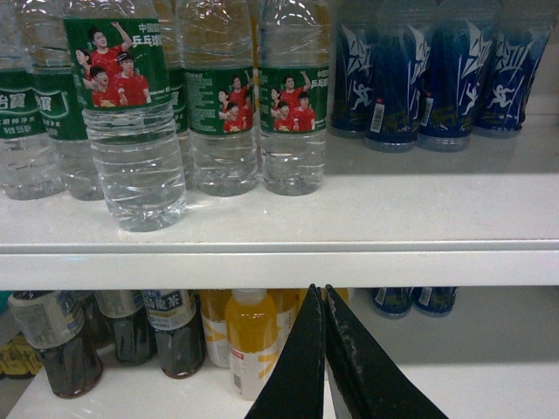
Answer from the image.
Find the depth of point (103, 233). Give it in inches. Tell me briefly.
About 11.1 inches.
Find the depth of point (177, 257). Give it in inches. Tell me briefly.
About 10.4 inches.
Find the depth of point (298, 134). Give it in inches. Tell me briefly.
About 12.1 inches.
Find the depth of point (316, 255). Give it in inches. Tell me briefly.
About 10.5 inches.
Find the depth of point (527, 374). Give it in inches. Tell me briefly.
About 20.1 inches.
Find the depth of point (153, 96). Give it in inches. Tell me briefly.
About 9.3 inches.
